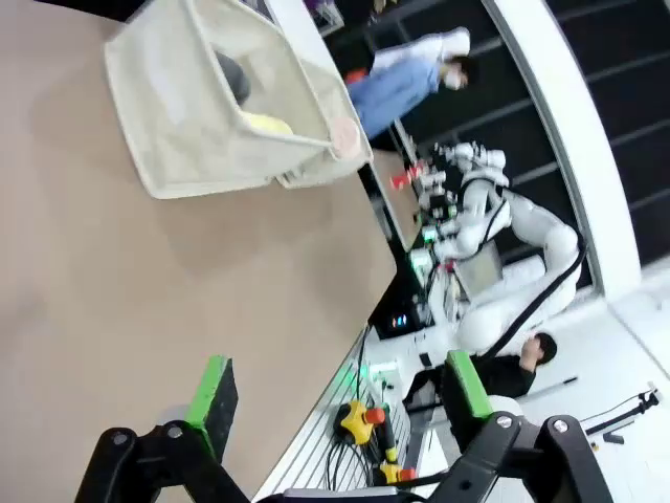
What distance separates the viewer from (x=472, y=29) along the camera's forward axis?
340.6 centimetres

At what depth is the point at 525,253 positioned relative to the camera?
13.313 ft

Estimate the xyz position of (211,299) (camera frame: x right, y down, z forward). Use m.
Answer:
(-0.135, 0.046, 0.403)

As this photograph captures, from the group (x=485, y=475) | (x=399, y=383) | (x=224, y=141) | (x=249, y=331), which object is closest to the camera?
(x=485, y=475)

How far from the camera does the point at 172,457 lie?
0.274 feet

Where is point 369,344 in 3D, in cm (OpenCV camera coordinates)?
(10.0, 25.2, 108.4)

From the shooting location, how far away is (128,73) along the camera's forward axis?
0.341m

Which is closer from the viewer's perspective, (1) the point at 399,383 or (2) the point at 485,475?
(2) the point at 485,475

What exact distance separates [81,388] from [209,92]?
279mm

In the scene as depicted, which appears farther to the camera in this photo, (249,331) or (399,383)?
(399,383)

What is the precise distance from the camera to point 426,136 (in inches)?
158.23

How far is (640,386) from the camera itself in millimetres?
2153

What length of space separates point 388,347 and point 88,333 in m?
0.893

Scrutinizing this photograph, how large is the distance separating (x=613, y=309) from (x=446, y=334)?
348.1 centimetres

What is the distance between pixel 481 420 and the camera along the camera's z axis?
0.330 feet

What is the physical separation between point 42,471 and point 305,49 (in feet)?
4.393

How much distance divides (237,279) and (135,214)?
15.7 cm

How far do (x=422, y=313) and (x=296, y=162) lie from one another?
178.1 cm

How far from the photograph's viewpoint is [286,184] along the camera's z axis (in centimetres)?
66.6

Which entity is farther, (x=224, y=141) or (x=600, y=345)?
(x=600, y=345)

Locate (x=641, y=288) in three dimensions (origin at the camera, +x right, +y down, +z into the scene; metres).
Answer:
(3.422, 0.349, 3.248)

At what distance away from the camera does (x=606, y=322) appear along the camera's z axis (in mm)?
3128

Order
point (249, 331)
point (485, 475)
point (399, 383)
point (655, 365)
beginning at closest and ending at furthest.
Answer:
point (485, 475) → point (249, 331) → point (399, 383) → point (655, 365)
